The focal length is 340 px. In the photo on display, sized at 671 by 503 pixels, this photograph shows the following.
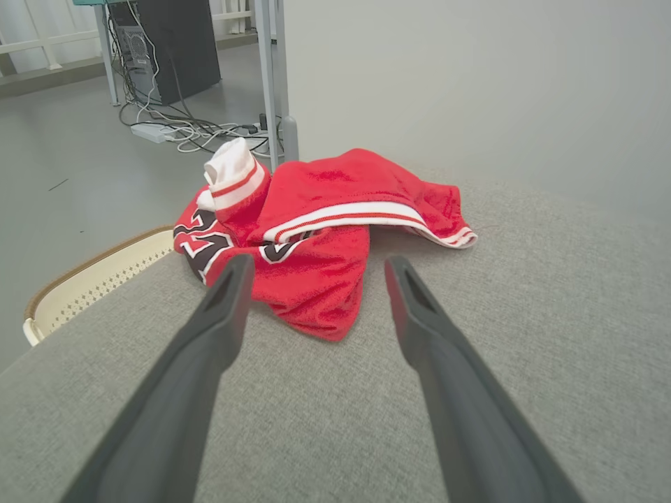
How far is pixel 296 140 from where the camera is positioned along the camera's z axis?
0.879 meters

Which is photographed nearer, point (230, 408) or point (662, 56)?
point (230, 408)

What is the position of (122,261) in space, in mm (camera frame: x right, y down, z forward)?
(-391, 19, 611)

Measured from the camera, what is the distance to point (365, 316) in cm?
21.7

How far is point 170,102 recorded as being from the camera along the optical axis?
1498 millimetres

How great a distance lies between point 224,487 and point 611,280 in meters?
0.274

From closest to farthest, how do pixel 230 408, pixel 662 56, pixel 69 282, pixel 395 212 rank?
1. pixel 230 408
2. pixel 395 212
3. pixel 662 56
4. pixel 69 282

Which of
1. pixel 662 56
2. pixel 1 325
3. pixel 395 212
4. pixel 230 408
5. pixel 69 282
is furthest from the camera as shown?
pixel 1 325

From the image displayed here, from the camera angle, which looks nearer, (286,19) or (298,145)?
(286,19)

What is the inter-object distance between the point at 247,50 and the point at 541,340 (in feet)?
8.897

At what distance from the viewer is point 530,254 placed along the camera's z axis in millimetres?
260

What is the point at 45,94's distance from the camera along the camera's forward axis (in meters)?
1.683

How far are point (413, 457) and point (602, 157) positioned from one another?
595 millimetres

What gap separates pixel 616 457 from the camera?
151mm

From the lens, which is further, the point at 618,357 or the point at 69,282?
the point at 69,282

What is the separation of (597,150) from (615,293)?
42.3cm

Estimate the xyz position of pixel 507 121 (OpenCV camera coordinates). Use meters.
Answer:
(0.297, -0.225, 0.581)

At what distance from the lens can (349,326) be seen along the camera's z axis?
0.662 ft

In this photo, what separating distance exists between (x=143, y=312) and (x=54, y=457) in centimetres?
9.2

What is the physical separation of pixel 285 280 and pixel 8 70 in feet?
7.699

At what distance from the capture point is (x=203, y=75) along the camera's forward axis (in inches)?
62.71

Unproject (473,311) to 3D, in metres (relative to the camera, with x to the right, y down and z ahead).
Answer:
(0.087, 0.038, 0.216)

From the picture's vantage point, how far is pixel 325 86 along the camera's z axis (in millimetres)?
742
